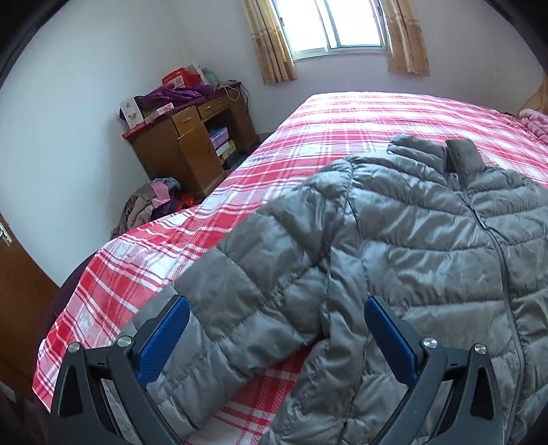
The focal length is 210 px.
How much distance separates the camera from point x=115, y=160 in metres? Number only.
1.251

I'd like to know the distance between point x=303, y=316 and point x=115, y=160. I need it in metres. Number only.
1.831

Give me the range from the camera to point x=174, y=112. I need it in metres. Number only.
1.147

